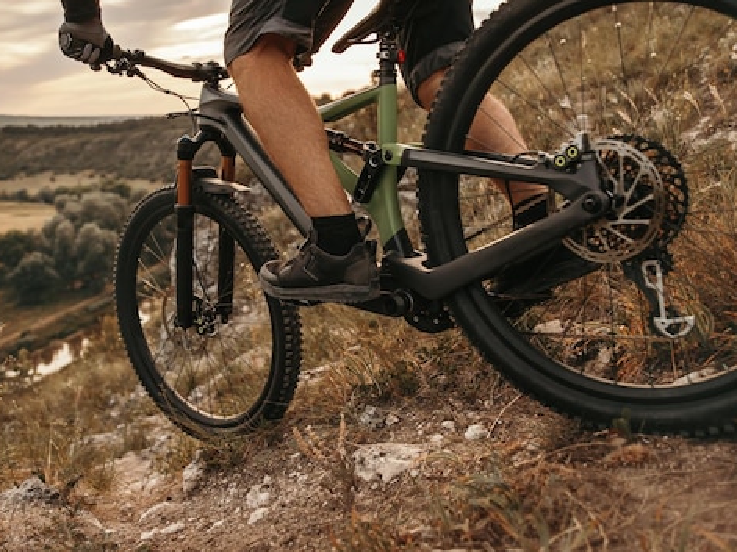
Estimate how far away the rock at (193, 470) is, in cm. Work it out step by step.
Edges: (204, 459), (181, 491)
Actual size ≈ 17.1 cm
Size in the image = √((204 − 181)² + (491 − 459)²) = 39 px
Focal length ≈ 630 px
Distance from the camera = focal length × actual size ÷ size in the image = 630 × 17.1 ÷ 39 = 276.2 cm
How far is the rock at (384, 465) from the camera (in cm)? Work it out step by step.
Edges: (351, 456), (426, 451)
Actual size ≈ 25.5 cm
Size in the image = √((426 − 351)² + (456 − 451)²) = 75 px
Distance from the camera = focal length × actual size ÷ size in the image = 630 × 25.5 ÷ 75 = 214.2 cm
